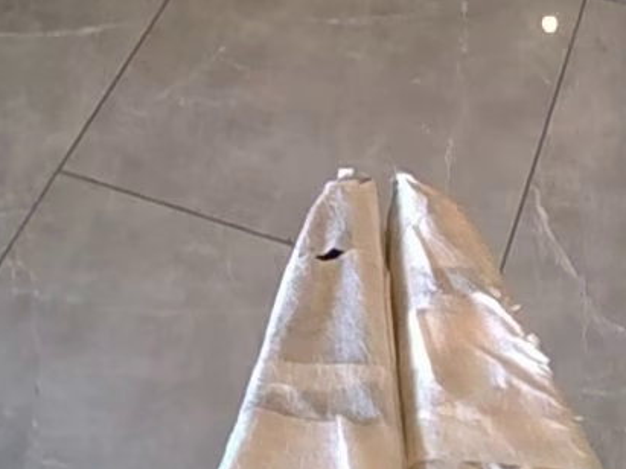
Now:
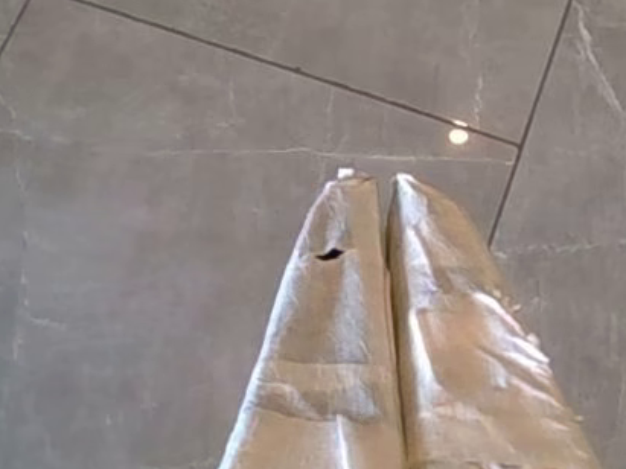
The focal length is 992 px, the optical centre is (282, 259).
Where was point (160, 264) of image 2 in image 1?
[162, 409]
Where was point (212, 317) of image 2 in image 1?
[209, 458]
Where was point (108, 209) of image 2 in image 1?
[116, 360]
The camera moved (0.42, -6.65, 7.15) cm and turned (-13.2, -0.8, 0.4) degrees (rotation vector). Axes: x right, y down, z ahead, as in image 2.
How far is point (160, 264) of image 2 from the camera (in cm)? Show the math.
Match in image 1: (162, 409)
Lens distortion: small
Without the rotation = (162, 409) rotated by (13.2, 0.8, -0.4) degrees = (177, 180)
Shift in y = 180 - 264 = -84 px
Pixels from centre = 180 - 259 = -79 px
Depth = (focal length * move down - pixels from centre * move ahead) / shift = (992 * (-6.65) - (-79) * 7.15) / (-84) = (-6596.8 - (-564.85)) / (-84) = -6031.95 / (-84) = 71.8 cm
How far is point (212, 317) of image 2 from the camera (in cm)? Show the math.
Match in image 1: (209, 458)
Lens distortion: small
Without the rotation = (209, 458) rotated by (13.2, 0.8, -0.4) degrees = (225, 227)
Shift in y = 227 - 317 = -90 px
Pixels from centre = 227 - 259 = -32 px
Depth = (focal length * move down - pixels from centre * move ahead) / shift = (992 * (-6.65) - (-32) * 7.15) / (-90) = (-6596.8 - (-228.8)) / (-90) = -6368 / (-90) = 70.8 cm
